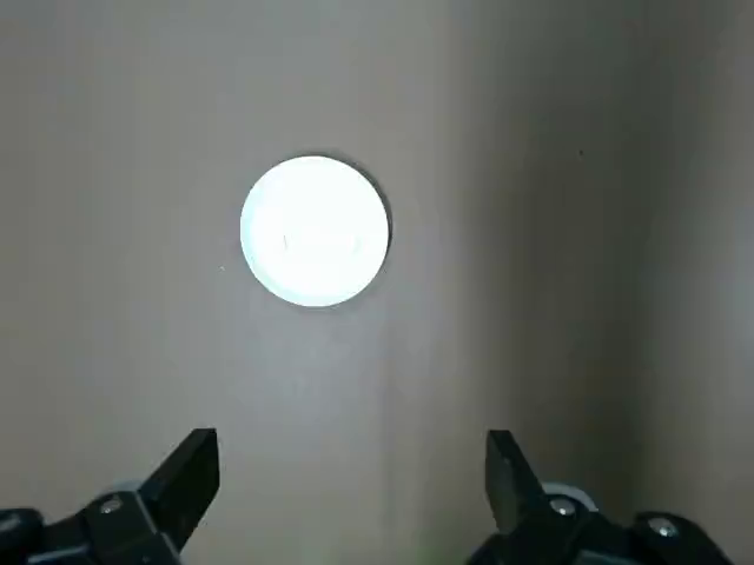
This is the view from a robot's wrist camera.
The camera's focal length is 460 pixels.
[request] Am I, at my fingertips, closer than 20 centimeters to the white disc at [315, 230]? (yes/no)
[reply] no
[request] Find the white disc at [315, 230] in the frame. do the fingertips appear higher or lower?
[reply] lower
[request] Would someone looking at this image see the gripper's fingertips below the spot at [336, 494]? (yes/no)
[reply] no
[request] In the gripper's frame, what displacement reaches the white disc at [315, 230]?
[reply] left: 8.0 centimeters, then up: 7.1 centimeters, then forward: 43.4 centimeters
